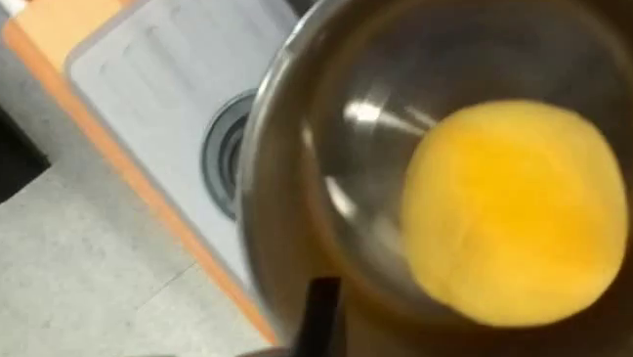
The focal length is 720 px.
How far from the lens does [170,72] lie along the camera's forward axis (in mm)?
258

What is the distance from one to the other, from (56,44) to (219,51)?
2.38 inches

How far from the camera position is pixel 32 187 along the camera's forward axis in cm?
96.3

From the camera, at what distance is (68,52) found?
27.3 centimetres

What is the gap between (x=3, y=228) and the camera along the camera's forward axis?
38.59 inches

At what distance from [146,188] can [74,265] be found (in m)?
0.76

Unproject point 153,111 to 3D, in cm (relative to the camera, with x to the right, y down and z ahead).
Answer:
(-5.4, -2.3, 26.1)

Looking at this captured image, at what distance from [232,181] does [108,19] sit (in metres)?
0.07

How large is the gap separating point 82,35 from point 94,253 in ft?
2.44

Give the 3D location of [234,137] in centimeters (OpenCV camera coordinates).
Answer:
(-2.7, -1.4, 25.9)

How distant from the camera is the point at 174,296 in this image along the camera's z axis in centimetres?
96.9

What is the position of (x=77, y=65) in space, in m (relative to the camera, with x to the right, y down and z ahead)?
(-0.079, -0.038, 0.262)

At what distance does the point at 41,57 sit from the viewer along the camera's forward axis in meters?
0.28

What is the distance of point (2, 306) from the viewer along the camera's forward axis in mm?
999

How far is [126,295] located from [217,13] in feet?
2.56

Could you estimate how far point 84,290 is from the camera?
38.66 inches

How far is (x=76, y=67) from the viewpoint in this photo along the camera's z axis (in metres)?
0.26
